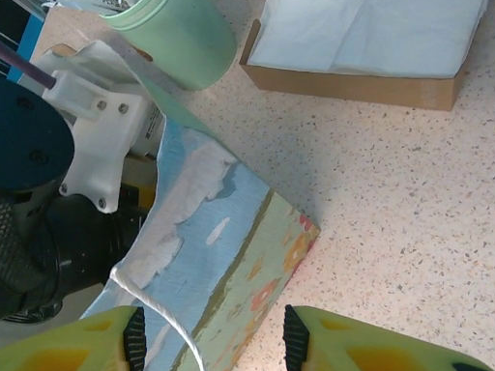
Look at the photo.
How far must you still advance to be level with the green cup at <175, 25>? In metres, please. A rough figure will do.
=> It's 0.37 metres.
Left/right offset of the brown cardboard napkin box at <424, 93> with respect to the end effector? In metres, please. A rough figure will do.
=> Something like 0.19 metres right.
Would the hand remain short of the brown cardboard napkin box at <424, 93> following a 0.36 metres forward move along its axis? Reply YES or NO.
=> NO
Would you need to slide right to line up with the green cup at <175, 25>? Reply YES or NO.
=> NO
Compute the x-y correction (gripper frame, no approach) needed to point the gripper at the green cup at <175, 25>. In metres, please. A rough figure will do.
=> Go 0.04 metres left and 0.05 metres up.
